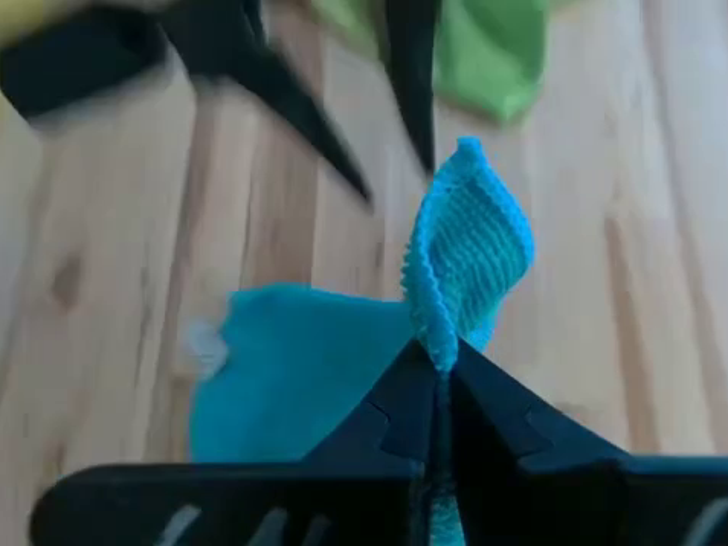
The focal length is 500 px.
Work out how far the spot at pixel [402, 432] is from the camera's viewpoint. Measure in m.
Roughly 0.064m.
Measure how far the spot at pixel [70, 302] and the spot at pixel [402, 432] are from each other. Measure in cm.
That's roughly 30.8cm.
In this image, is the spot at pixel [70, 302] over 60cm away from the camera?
no
